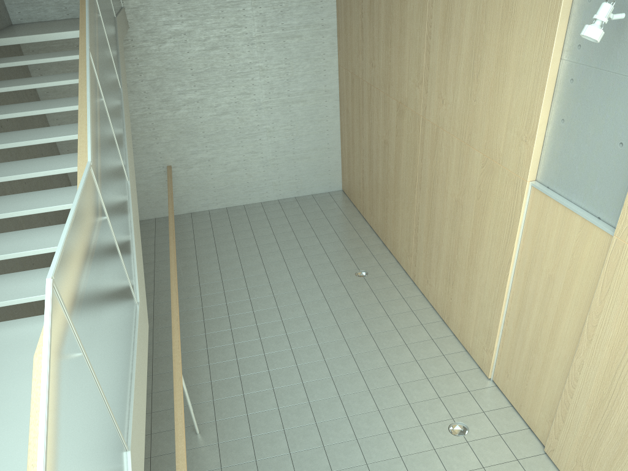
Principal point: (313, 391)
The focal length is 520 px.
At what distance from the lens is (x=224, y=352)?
20.2 feet

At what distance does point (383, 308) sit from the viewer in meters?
6.64

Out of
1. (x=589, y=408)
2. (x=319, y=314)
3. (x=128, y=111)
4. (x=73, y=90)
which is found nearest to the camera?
(x=589, y=408)

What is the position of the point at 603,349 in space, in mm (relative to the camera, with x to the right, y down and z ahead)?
(2023, -295, 3646)

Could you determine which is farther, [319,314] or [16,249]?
[319,314]

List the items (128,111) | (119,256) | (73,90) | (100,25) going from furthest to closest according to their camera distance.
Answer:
(73,90) → (128,111) → (100,25) → (119,256)

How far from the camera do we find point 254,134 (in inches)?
351

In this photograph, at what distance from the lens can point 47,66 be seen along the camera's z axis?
25.3ft

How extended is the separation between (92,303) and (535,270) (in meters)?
3.44

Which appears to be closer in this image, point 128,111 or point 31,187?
point 128,111

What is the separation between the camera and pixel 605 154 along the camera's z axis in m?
3.38

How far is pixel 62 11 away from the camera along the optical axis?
736 cm

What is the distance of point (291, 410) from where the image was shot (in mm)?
5307

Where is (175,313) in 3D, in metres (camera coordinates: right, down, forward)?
(-1.40, -0.79, 5.26)

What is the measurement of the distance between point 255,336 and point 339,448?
7.02ft

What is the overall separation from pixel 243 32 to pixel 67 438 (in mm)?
8309

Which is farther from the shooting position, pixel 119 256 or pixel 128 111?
pixel 128 111

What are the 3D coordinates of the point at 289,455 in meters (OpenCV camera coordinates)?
(-0.23, 0.59, 4.85)

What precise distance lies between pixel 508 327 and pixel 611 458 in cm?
160

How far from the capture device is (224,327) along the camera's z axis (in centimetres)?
655

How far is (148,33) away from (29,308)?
480 centimetres

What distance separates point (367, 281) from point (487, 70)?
10.3ft

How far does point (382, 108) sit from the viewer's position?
22.7ft
